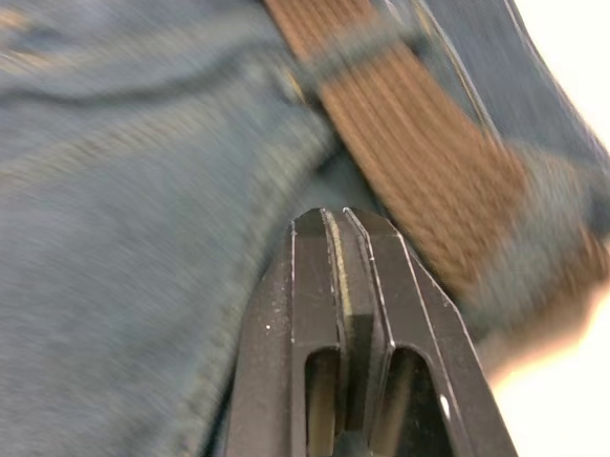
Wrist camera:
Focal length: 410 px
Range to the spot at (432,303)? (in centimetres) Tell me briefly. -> Somewhere near 6.1 centimeters.
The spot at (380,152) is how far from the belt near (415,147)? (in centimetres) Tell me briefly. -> Best guess: 0.9 centimeters.
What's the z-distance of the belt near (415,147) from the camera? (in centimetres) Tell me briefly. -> Maybe 10.1 centimeters.
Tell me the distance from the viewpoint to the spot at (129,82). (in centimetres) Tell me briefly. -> The depth is 12.5 centimeters.
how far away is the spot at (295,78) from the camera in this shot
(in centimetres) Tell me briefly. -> 11.7 centimeters, roughly.
